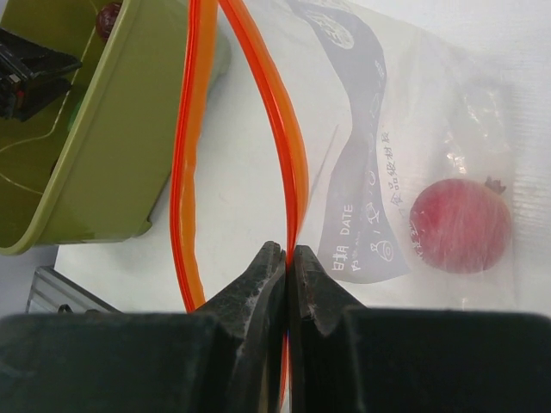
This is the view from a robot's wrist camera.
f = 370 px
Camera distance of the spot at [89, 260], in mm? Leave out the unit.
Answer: 629
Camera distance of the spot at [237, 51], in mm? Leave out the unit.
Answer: 490
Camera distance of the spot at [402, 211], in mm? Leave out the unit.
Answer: 350
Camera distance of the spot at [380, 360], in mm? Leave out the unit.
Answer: 32
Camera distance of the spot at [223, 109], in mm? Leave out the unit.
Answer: 493
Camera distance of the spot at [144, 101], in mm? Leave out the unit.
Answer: 423
